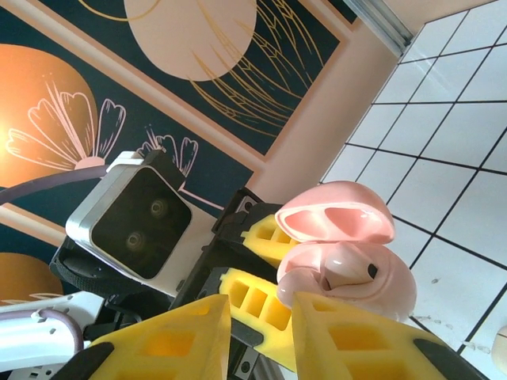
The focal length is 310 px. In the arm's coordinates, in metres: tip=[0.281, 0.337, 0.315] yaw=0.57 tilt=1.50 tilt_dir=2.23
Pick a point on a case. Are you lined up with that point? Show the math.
Case: at (360, 277)
Where the gripper would land if lowered vertically: below the picture
Error right in the picture ~ 0.022 m
Error up in the picture ~ 0.010 m
Picture right, in the arm's axes = (cos(yaw), sin(yaw)) = (cos(0.57), sin(0.57)) = (0.842, 0.540)
Picture up, in the arm's axes = (-sin(yaw), cos(yaw)) = (-0.540, 0.842)
Move = error right * picture right + error up * picture up = 0.022 * (0.842, 0.540) + 0.010 * (-0.540, 0.842) = (0.013, 0.020) m
Target = tip + move = (0.281, 0.337) + (0.013, 0.020) = (0.294, 0.357) m
Distance to move = sqrt(0.013**2 + 0.020**2) = 0.024 m
Lined up (within 0.02 m)? 0.024 >= 0.02, so no
